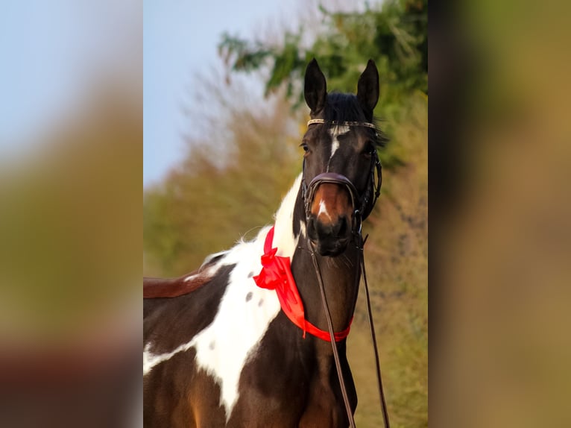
How far away does the bridle at column 341, row 180 sit from the point where this was shot? Its depth is about 8.7 ft.
How much is the width of the bridle at column 341, row 180? About 0.9 ft, judging by the image.
So how far away from us is the red ribbon in this picture? The red ribbon sits about 9.5 ft away.
Is the breadth of the red ribbon smaller than 0.1 ft? No
